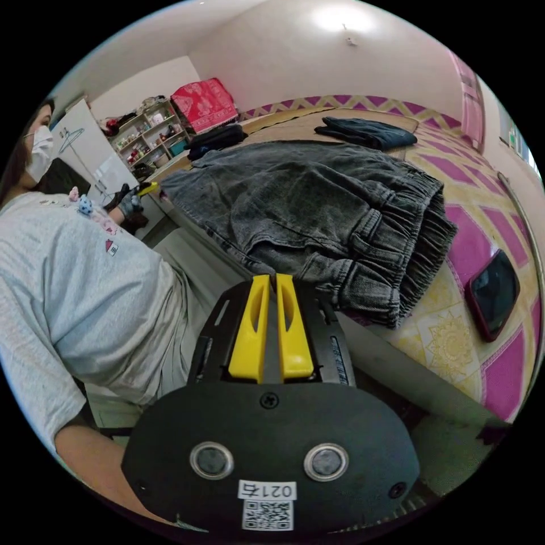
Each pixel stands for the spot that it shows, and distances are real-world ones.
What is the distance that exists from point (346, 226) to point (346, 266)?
71 millimetres

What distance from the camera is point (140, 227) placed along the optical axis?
2239mm

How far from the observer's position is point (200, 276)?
534mm

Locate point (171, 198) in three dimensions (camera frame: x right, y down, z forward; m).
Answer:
(-0.470, -0.356, 0.589)

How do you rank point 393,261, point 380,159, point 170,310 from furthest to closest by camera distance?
point 170,310 > point 380,159 > point 393,261

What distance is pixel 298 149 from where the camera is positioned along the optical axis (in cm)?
46.0

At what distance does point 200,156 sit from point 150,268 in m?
1.02

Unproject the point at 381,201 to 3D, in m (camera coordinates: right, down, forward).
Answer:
(0.161, -0.117, 0.198)

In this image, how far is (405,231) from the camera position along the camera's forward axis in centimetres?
17.6

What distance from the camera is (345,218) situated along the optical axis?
22.1 centimetres

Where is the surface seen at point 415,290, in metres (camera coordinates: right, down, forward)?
(0.182, 0.016, 0.164)

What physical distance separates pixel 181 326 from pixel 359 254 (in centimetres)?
49.2

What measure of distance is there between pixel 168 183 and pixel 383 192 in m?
1.02

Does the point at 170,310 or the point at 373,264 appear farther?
the point at 170,310

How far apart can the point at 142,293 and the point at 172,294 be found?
11.1 centimetres

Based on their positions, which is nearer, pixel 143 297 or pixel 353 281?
pixel 353 281

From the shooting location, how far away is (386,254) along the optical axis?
0.594ft

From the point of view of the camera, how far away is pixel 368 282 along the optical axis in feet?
0.56

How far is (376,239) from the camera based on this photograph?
19.3 cm

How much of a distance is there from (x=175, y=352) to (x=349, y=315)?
468mm

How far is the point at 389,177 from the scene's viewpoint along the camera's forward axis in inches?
9.14

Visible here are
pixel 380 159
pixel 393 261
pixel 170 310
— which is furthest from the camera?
pixel 170 310

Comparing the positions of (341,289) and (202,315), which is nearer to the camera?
(341,289)
